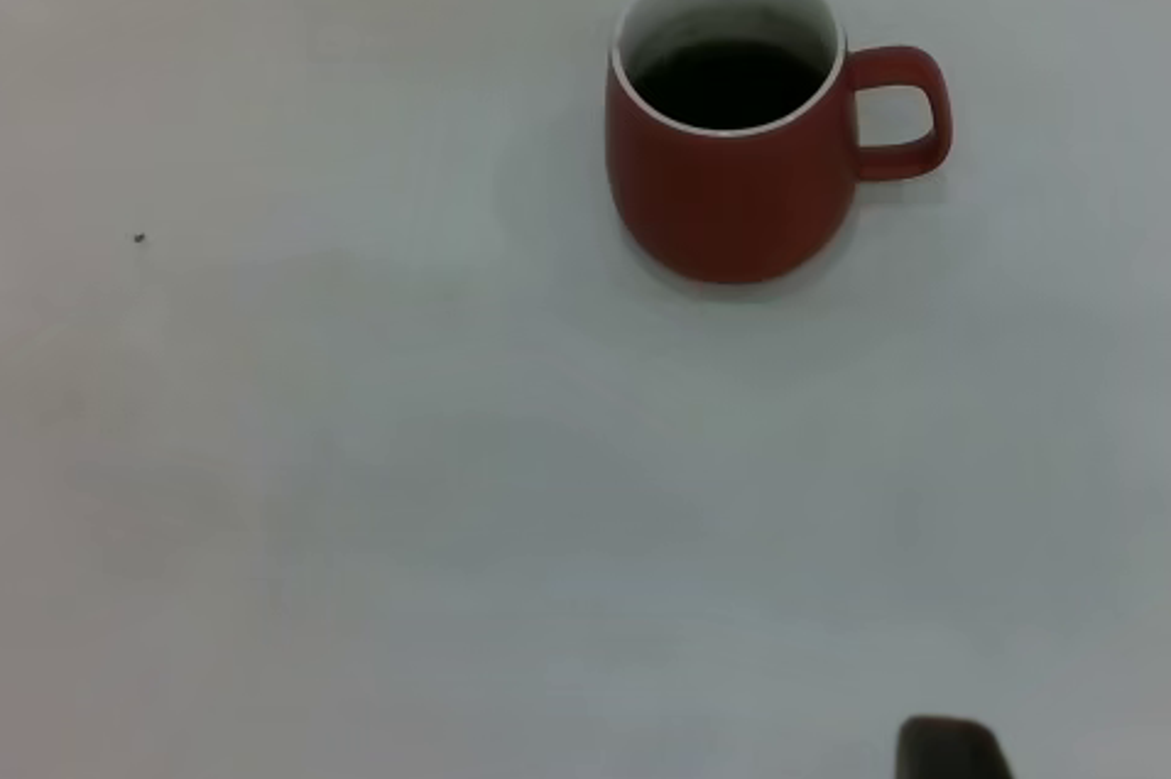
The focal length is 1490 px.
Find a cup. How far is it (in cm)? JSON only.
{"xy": [733, 204], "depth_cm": 51.4}
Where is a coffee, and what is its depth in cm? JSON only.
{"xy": [721, 82], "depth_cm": 56.6}
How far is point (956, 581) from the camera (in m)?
0.503
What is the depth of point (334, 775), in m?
0.474
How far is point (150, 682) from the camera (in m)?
0.491
